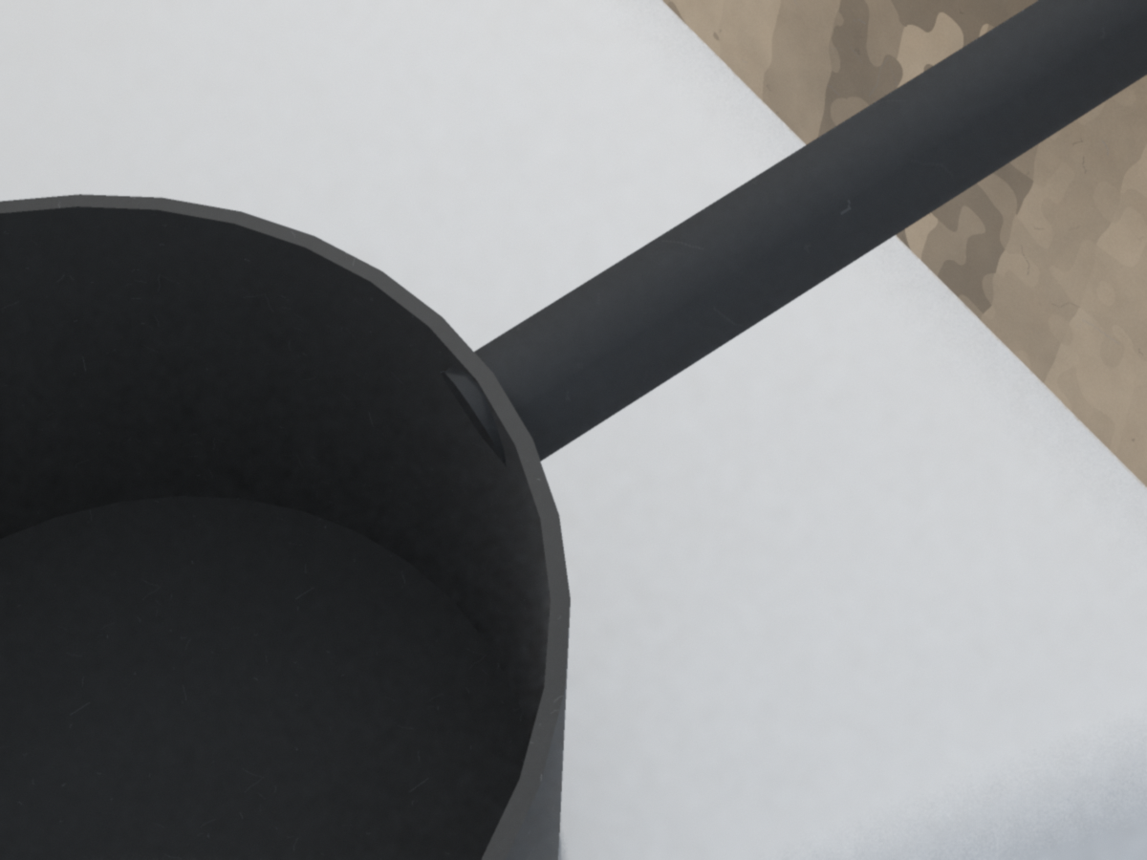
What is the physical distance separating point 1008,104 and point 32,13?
0.979 ft

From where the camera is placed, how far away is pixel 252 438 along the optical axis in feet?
1.097

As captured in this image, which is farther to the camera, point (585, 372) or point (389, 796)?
point (389, 796)

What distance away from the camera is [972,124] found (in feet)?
0.897

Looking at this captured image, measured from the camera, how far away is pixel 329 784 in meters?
0.317

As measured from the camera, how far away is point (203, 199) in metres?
0.414

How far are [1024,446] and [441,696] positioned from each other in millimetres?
147

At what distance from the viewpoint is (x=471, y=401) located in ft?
0.851

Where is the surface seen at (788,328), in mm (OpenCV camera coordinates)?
(52, -25, 388)

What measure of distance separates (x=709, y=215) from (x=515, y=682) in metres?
0.107

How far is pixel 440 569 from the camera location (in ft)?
1.096

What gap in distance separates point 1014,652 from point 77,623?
198 millimetres

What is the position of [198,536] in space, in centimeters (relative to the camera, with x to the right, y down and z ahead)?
(-8.2, 2.3, 35.0)

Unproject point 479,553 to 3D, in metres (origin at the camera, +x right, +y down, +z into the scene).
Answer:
(-0.018, 0.024, 0.307)

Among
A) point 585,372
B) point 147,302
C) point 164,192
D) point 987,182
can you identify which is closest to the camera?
point 585,372

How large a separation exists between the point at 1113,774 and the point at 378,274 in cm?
17.9

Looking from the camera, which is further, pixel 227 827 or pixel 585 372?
pixel 227 827

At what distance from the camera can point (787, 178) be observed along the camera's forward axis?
0.890ft

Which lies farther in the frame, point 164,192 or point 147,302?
point 164,192

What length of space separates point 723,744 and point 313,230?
0.171 metres

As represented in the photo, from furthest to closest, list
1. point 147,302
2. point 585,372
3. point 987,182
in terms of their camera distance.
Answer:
point 987,182 > point 147,302 > point 585,372

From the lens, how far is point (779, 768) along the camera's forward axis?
32.3 cm

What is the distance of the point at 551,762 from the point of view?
23.2 centimetres
